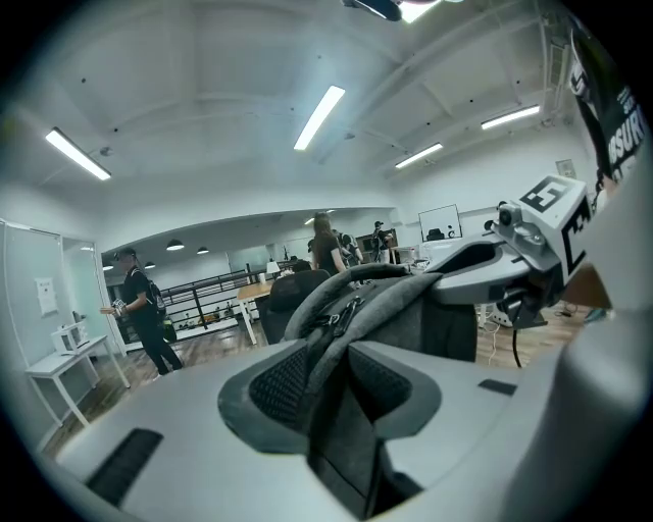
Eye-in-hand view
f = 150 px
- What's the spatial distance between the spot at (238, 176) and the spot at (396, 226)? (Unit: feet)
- 16.9 feet.
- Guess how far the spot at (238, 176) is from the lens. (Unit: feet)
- 9.0 feet.
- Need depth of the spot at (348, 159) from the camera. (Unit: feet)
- 12.1 feet.
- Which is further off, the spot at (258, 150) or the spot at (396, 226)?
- The spot at (396, 226).
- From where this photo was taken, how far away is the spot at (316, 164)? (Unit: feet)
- 11.7 feet.
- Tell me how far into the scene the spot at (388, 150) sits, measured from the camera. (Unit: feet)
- 11.2 feet.
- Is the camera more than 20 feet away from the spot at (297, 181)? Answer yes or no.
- No.
